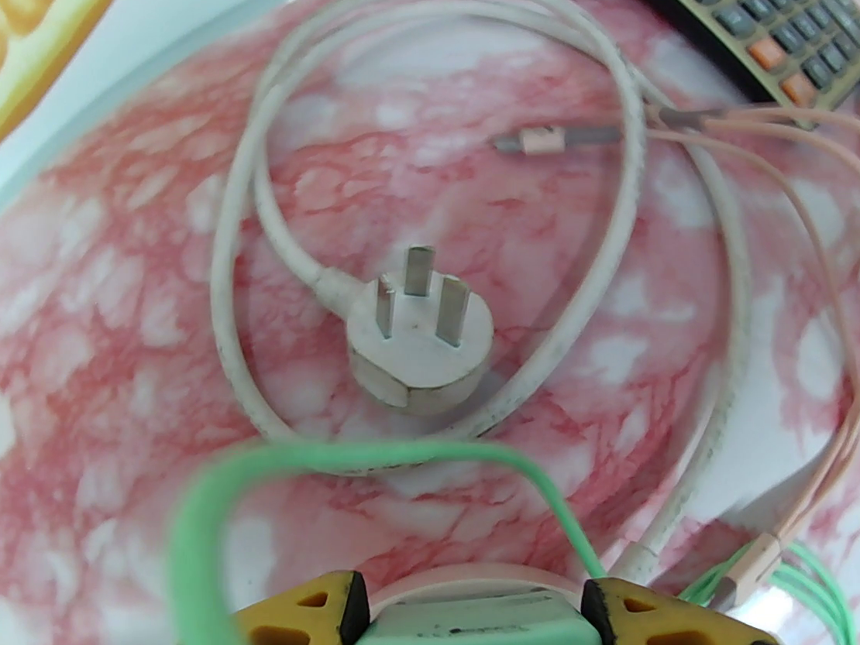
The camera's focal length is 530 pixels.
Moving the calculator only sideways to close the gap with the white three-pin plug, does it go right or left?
Left
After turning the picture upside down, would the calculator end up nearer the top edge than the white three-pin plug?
No
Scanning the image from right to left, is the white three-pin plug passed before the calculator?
No
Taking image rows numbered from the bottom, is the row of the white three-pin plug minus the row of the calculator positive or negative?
Negative
